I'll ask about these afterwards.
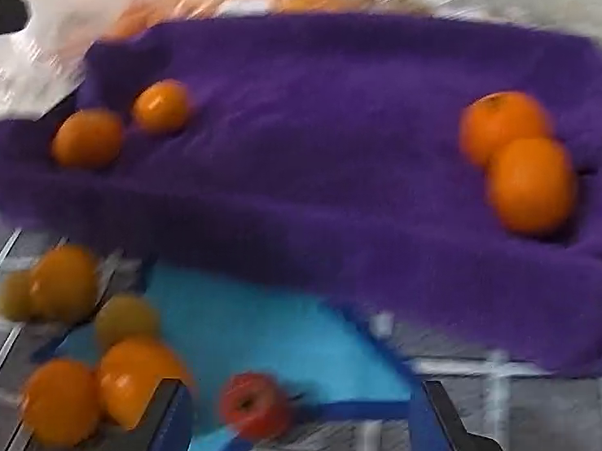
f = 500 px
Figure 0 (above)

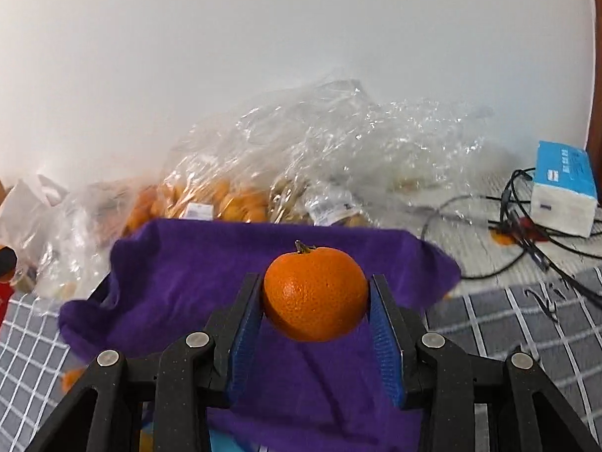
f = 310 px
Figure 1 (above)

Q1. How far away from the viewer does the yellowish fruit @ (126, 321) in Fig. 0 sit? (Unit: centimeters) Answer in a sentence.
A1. It's about 17.8 centimetres away.

